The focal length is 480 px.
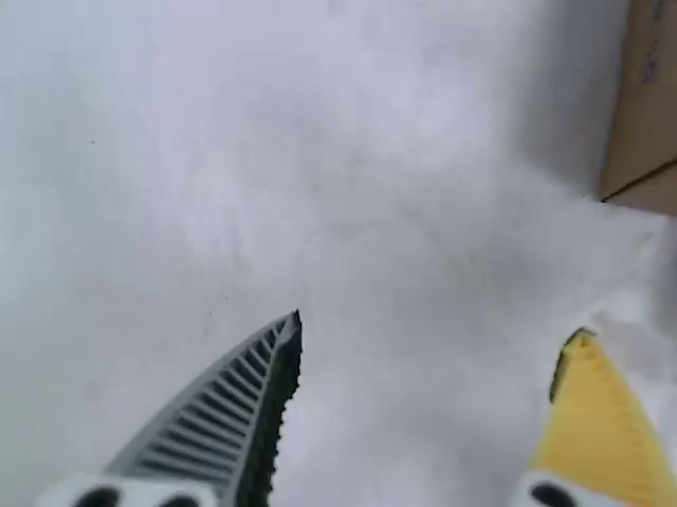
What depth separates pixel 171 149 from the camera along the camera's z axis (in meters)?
0.210

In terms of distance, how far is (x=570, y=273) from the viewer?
0.183 meters

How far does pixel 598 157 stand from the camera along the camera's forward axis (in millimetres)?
189

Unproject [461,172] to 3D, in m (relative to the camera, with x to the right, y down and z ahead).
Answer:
(0.050, -0.033, 0.194)

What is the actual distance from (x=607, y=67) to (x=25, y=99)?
0.840 ft

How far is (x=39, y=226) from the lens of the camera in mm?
209

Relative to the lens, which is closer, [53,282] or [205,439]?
[205,439]

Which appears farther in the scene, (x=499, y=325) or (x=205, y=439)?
(x=499, y=325)

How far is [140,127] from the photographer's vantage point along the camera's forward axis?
0.700 ft

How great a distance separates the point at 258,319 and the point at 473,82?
13.3cm

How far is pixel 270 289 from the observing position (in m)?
0.194

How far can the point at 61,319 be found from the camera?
20.1 cm

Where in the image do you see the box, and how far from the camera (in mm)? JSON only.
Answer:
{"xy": [646, 107], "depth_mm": 158}

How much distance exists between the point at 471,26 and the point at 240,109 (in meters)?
0.106

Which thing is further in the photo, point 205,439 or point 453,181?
point 453,181

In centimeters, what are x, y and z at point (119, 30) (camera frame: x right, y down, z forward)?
(-10.3, -10.5, 22.4)

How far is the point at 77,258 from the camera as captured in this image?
20.5 cm

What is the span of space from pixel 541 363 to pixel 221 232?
0.445 feet
